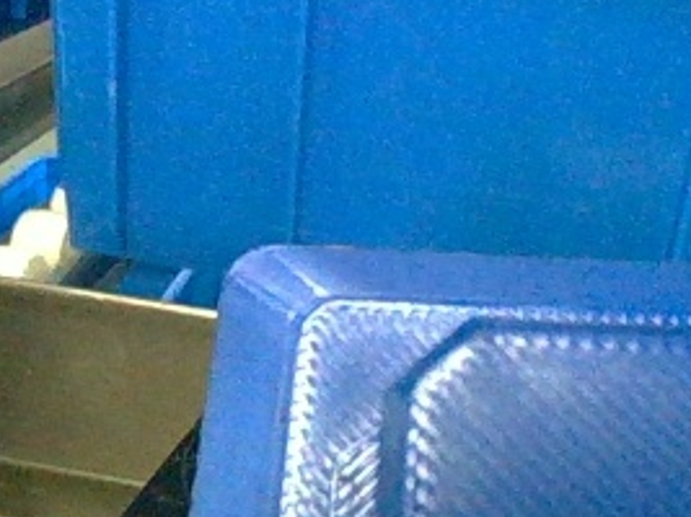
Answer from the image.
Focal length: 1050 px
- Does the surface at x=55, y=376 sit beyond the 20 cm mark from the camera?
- Yes.
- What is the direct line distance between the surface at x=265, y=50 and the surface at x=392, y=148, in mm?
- 53 mm.
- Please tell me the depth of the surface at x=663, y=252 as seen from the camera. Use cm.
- 35.0 cm.
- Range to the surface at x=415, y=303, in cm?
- 6.7 cm.
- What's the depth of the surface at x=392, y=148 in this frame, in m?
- 0.351 m.
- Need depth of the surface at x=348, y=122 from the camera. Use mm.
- 350 mm.
